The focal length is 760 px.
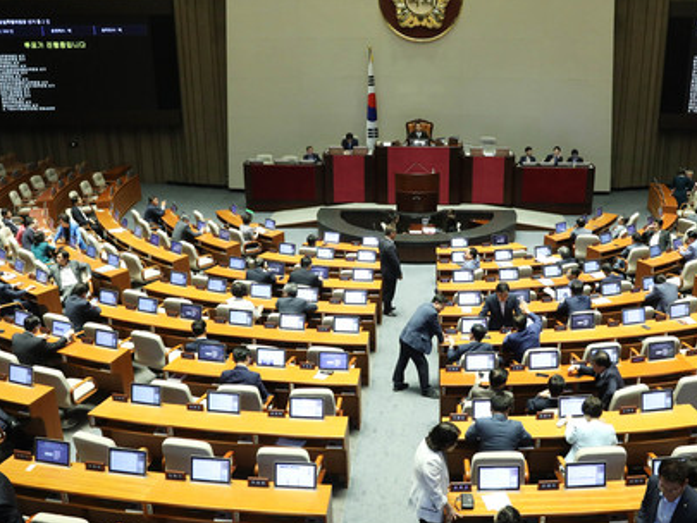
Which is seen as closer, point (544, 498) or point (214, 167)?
point (544, 498)

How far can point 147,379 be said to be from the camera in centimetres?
998

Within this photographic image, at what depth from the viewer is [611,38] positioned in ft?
61.5

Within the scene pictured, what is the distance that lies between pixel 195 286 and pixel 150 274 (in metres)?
1.25

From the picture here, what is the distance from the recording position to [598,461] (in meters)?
6.07

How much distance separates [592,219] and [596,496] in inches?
454

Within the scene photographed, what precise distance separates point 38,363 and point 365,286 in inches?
183

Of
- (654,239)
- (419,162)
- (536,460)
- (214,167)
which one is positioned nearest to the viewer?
(536,460)

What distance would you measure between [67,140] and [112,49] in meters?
3.20

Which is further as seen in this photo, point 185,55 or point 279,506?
point 185,55

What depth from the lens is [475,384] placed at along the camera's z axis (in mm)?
7729

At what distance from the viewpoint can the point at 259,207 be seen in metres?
19.4

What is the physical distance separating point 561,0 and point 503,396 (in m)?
15.0

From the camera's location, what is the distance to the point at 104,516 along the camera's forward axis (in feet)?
20.8

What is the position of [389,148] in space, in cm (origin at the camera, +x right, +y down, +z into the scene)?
(101, -271, 1838)

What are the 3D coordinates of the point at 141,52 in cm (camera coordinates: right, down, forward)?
(-533, -543, 2046)

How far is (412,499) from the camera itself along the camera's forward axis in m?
5.74

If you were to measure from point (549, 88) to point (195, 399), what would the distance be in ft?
47.1

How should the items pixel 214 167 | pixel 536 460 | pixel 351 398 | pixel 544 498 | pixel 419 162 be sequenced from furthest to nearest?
pixel 214 167, pixel 419 162, pixel 351 398, pixel 536 460, pixel 544 498

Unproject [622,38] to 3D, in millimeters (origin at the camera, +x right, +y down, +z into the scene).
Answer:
(7072, -5766, 19271)

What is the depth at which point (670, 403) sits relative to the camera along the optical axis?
7.15 metres

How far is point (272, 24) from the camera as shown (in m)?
19.8

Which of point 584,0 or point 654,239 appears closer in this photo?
point 654,239
